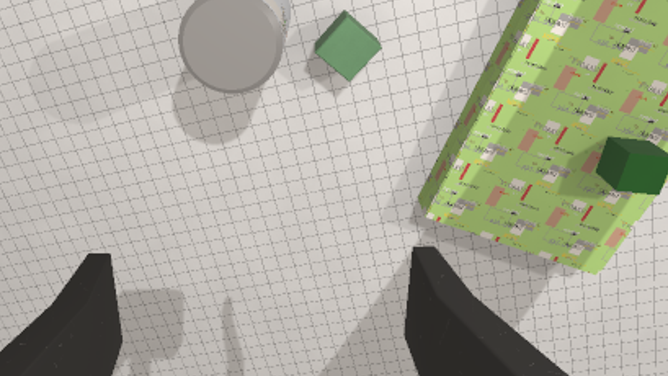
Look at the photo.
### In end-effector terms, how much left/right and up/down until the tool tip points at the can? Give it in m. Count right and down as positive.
-0.013, -0.016

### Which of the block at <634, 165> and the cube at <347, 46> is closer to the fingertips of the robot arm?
cube

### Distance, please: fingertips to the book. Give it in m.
0.379

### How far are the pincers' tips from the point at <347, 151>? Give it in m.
0.366

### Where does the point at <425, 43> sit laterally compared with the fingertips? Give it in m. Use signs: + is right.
0.139

